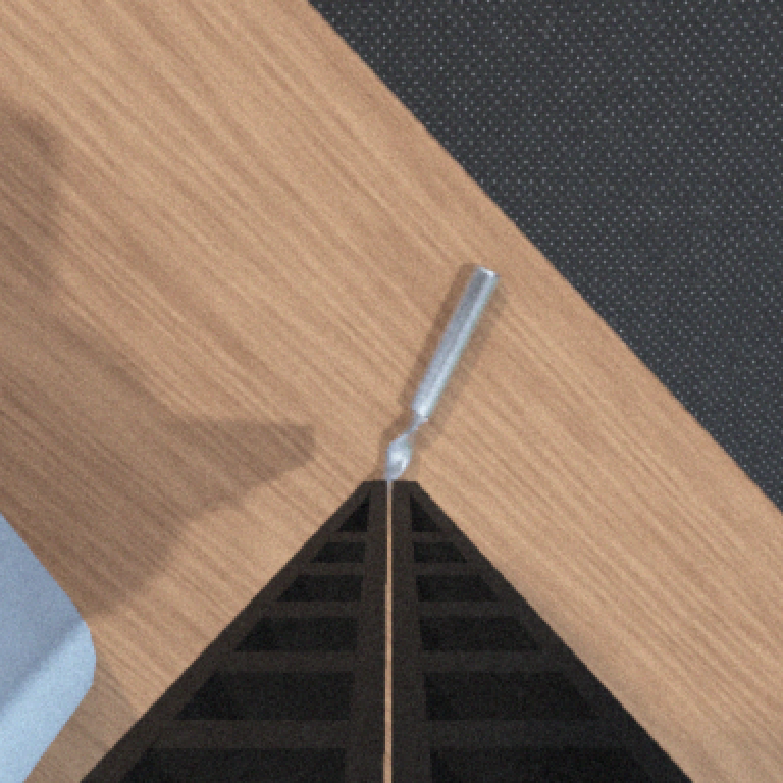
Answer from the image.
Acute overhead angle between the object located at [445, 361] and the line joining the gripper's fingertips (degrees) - 67°
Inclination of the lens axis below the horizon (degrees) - 69°
